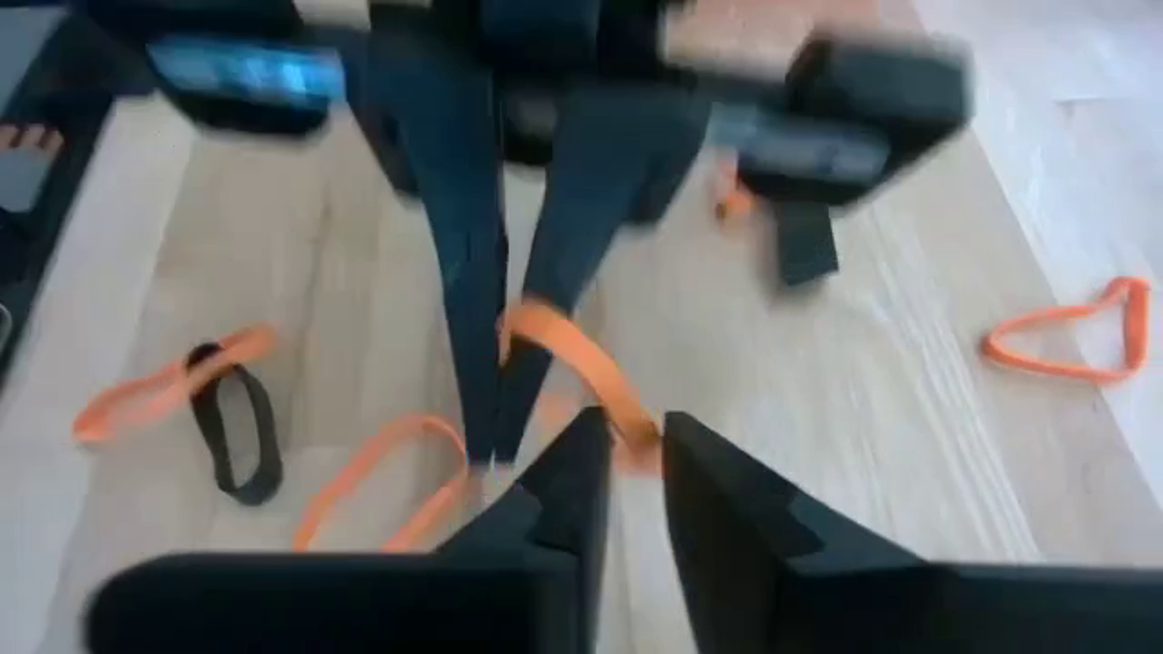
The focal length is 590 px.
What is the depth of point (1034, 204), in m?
0.263
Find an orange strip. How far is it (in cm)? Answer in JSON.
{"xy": [1129, 287], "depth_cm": 24.1}
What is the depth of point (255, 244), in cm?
25.2
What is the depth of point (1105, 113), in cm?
28.8
